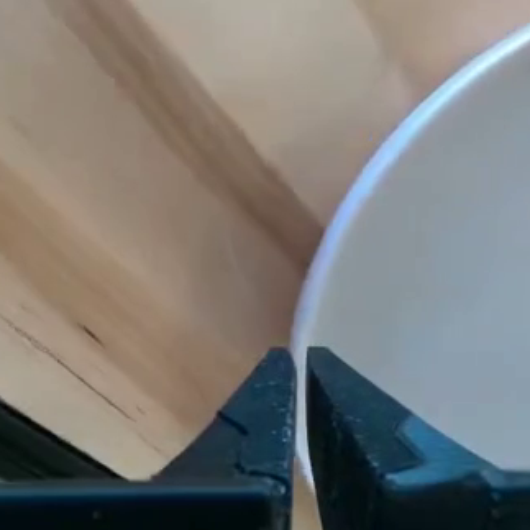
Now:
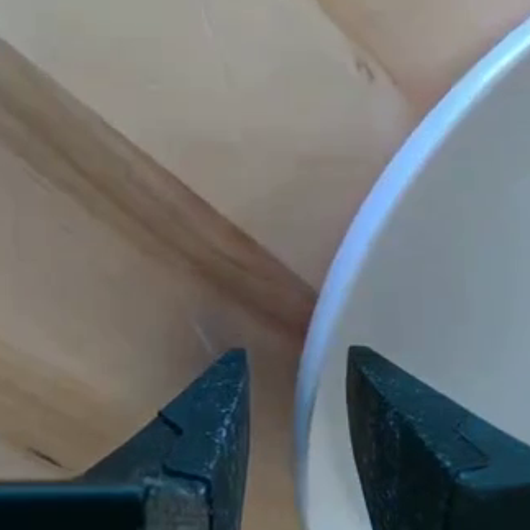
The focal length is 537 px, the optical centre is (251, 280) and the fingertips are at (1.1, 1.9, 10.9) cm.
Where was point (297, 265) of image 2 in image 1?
[309, 202]
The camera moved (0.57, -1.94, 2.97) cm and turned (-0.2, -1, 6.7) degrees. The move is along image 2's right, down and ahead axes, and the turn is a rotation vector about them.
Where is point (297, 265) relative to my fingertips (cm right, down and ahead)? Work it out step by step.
Match in image 1: (309, 202)
Lens distortion: small
Corrected for the turn = (309, 202) rotated by (0.2, 1, -6.7) degrees = (309, 193)
Disparity in y = 193 - 265 = -72 px
Pixels from centre = 193 - 280 = -87 px
Depth = (focal length * move down - pixels from centre * move ahead) / disparity = (537 * (-1.94) - (-87) * 2.97) / (-72) = (-1041.78 - (-258.39)) / (-72) = -783.39 / (-72) = 10.9 cm
Right of the camera = (x - centre x) * depth / focal length = (297 - 251) * 10.9 / 537 = 0.9 cm
Down from the camera = (y - centre y) * depth / focal length = (265 - 280) * 10.9 / 537 = -0.3 cm
From the fingertips = (right, down, depth) - fingertips = (0.9, -0.3, 10.9) - (1.1, 1.9, 10.9) = (-0.2, -2.2, 0.0) cm
Between the fingers? no
